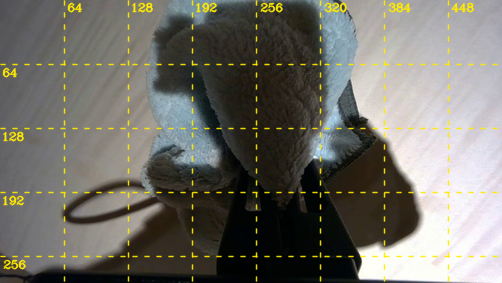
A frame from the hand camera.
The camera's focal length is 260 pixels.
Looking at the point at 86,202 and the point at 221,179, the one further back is the point at 86,202.
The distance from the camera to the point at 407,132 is 152 millimetres.
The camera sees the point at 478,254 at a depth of 163 millimetres.
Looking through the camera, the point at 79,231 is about 185 millimetres away.
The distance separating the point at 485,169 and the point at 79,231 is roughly 273 millimetres.
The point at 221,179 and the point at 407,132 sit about 115 millimetres from each other.
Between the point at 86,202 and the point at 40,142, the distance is 51 millimetres.
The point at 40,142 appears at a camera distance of 173 millimetres.
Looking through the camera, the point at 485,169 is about 152 millimetres away.
